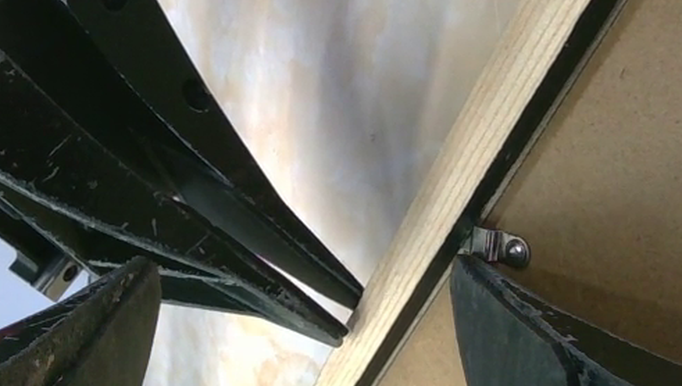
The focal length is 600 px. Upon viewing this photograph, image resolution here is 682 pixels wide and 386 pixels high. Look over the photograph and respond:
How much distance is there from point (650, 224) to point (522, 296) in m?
0.026

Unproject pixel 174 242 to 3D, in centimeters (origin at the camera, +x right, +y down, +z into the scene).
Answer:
(-4.3, 1.3, 15.3)

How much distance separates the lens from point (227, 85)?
29.9 cm

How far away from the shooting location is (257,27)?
0.262 meters

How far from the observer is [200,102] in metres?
0.159

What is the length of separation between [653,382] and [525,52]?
0.067 metres

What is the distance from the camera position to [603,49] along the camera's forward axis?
0.377 feet

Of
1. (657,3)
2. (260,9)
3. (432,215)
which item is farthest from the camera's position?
(260,9)

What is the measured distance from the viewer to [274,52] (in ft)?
0.829

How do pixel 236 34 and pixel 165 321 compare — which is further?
pixel 165 321

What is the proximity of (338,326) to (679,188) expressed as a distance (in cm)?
10.2

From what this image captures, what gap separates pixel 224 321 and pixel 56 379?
0.250 meters

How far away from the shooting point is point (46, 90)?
0.469 feet

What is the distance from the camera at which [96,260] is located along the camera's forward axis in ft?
0.583

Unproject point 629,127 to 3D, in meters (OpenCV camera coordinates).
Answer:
(0.053, -0.012, 0.112)

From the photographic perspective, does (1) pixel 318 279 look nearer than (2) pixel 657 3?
No

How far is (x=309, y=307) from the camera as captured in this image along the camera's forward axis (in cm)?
17.1

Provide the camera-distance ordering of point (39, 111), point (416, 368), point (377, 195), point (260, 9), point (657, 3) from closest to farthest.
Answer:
point (657, 3) → point (39, 111) → point (416, 368) → point (377, 195) → point (260, 9)

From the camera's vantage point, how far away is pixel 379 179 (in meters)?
0.198

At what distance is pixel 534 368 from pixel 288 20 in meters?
0.180

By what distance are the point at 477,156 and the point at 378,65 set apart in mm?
69

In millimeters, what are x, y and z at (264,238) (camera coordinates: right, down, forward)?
(-22, 13, 173)

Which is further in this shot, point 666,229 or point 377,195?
point 377,195
